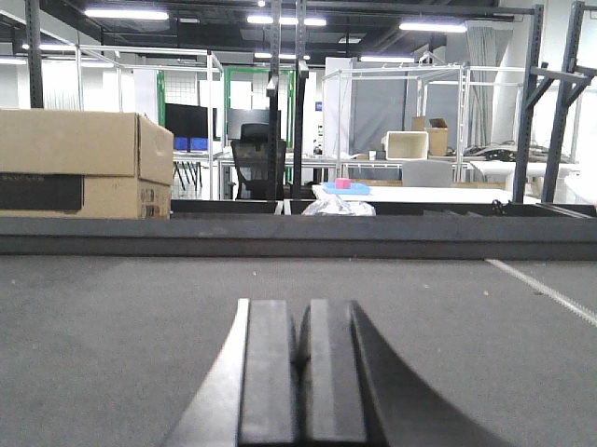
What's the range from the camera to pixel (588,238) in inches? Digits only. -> 38.8
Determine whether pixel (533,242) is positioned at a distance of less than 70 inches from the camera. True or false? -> True
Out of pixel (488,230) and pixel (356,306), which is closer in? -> pixel (356,306)
